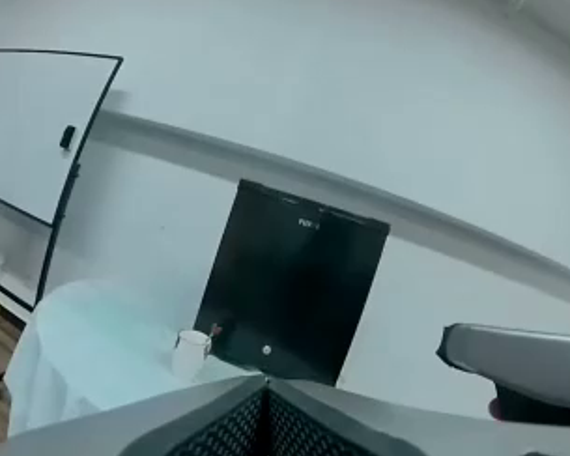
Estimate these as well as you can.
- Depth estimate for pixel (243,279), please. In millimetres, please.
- Pixel (243,279) lies at roughly 687 mm from the camera.
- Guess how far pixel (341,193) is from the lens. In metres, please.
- From where the picture was taken, pixel (341,193) is about 1.339 m away.
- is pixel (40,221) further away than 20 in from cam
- Yes
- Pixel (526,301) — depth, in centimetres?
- Pixel (526,301) appears at a camera distance of 127.7 cm.
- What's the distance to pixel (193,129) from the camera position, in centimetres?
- Along the camera's viewing axis, pixel (193,129) is 123.4 cm out.
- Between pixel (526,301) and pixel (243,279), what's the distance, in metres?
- The 3D distance between pixel (526,301) and pixel (243,279) comes to 1.577 m.
